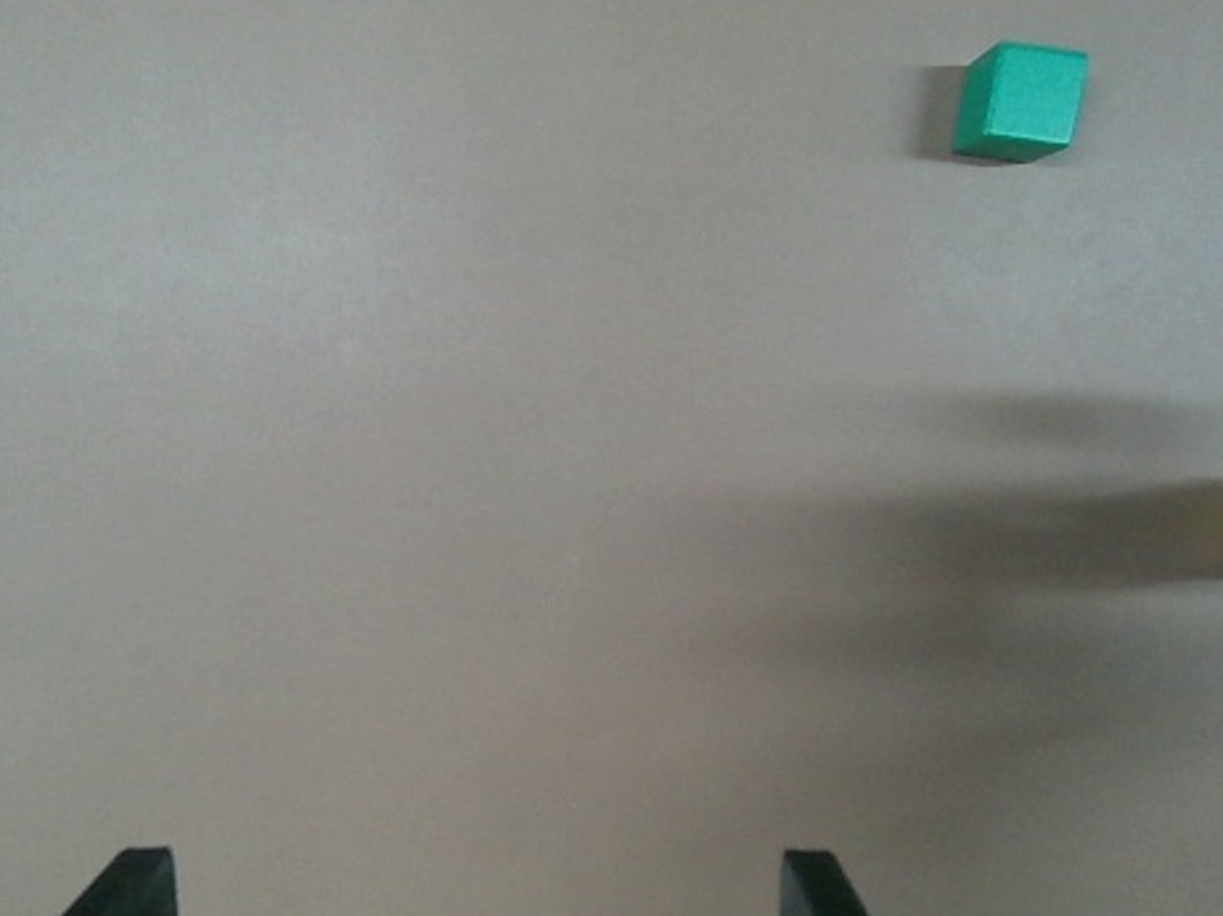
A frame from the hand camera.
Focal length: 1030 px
### Is the green cube's width under 100 mm?
Yes.

